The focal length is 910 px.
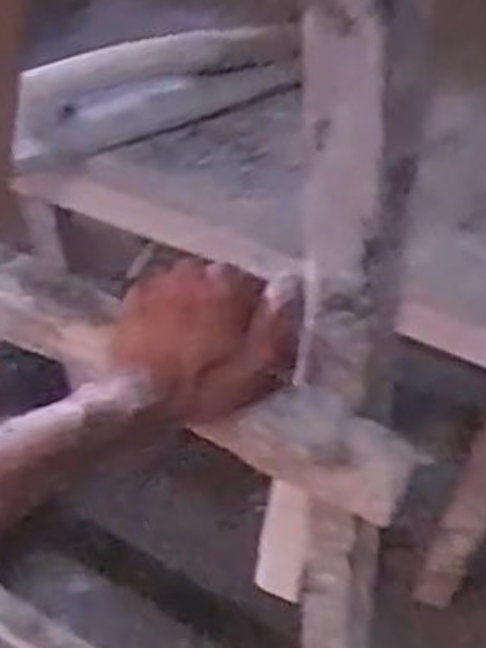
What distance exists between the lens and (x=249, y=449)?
57.9cm

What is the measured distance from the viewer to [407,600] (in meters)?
1.59

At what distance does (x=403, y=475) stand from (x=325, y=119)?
21.6 centimetres

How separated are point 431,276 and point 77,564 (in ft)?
2.92

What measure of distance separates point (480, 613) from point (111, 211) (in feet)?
3.08

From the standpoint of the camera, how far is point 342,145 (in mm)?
472

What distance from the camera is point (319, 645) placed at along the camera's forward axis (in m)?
0.79

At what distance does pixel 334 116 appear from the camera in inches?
18.53

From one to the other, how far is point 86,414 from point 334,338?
6.05 inches

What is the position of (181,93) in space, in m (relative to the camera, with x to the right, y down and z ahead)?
(-0.073, -0.264, 1.102)

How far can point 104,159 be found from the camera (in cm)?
109.2

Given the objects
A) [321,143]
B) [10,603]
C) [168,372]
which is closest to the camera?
[321,143]

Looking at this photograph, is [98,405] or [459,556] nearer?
[98,405]

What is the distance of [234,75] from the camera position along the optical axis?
3.679ft

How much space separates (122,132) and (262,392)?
0.62 metres

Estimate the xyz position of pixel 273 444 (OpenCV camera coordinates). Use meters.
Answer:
(0.019, 0.076, 0.573)

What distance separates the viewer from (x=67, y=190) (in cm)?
115.4

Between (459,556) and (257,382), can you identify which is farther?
(459,556)

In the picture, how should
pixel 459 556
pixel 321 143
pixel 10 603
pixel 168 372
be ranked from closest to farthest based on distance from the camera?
pixel 321 143, pixel 168 372, pixel 10 603, pixel 459 556

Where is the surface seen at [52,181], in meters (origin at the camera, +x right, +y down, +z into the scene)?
(-0.232, -0.172, 1.136)

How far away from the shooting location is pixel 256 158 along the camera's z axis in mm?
1105

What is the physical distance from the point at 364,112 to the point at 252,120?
694 mm
